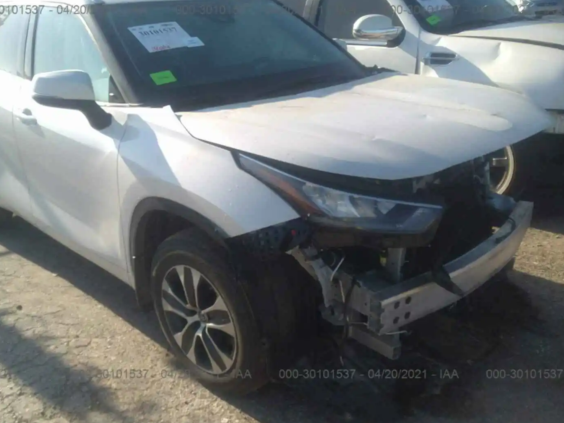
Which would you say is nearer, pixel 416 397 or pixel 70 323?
pixel 416 397

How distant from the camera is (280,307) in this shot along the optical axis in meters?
2.59

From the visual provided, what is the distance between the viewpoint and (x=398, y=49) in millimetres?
5608

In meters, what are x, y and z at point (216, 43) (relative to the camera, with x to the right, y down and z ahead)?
(-0.36, -0.92, 3.49)

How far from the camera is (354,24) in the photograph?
552 cm

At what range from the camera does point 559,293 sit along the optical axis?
12.8ft

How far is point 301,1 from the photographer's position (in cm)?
624

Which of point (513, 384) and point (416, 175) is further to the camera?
point (513, 384)

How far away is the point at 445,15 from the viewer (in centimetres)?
572

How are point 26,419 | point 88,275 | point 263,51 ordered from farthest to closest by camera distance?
point 88,275
point 263,51
point 26,419

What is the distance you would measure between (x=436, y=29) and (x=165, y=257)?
3720 millimetres

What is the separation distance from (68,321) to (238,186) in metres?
1.80

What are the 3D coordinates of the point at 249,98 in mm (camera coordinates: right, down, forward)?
(-163, -568, 3190)

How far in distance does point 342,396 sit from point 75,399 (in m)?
1.29

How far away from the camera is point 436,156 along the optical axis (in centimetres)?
249

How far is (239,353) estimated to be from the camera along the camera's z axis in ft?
8.93

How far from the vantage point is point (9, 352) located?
11.1ft

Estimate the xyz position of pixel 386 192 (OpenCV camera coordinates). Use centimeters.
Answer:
(41, -8, 249)

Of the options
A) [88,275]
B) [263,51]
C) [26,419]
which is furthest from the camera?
[88,275]

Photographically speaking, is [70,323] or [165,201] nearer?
[165,201]

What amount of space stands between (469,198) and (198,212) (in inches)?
48.1

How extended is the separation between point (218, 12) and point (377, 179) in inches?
72.3

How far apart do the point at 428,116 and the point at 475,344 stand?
4.32 ft
